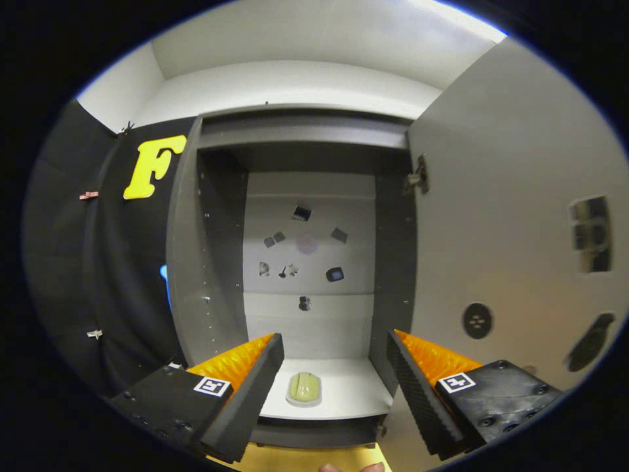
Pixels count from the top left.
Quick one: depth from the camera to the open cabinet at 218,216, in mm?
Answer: 406 millimeters
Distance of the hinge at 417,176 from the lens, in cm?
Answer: 27.6 centimeters
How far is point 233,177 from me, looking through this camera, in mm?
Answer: 466 millimeters
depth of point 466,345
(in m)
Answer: 0.151 meters
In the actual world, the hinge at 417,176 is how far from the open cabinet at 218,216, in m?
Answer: 0.371 meters
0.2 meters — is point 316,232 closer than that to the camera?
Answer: no
